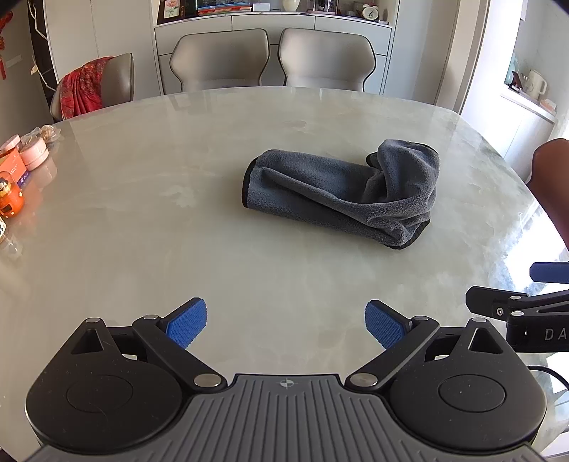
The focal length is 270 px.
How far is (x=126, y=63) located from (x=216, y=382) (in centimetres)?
123.9

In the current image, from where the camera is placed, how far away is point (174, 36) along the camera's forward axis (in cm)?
100.5

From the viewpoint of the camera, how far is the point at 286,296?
26.7 cm

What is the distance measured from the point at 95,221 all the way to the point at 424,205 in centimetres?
45.4

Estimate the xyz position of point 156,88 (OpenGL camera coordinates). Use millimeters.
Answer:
(-748, 881, -1224)

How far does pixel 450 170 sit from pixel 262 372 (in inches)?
18.88

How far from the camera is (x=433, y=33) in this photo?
99.4cm

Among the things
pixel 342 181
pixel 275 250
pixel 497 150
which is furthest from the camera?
pixel 497 150

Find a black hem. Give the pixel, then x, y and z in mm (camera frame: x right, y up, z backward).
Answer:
(246, 184), at (-52, 74, -343)

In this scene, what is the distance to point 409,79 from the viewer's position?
1.255 metres

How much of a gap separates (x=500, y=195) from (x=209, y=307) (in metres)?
0.556

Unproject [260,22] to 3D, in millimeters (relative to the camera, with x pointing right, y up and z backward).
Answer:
(-129, 1105, -1006)

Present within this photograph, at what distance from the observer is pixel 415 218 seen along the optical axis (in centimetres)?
30.7

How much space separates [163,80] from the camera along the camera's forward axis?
1.194 meters

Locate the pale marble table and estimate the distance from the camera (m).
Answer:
(142, 220), 0.325 m

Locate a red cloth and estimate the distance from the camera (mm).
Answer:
(82, 87), 761 mm

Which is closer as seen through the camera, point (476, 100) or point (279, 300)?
point (279, 300)

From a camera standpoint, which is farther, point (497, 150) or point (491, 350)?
point (497, 150)

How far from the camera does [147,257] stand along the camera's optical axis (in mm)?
289

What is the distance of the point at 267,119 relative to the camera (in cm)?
51.4
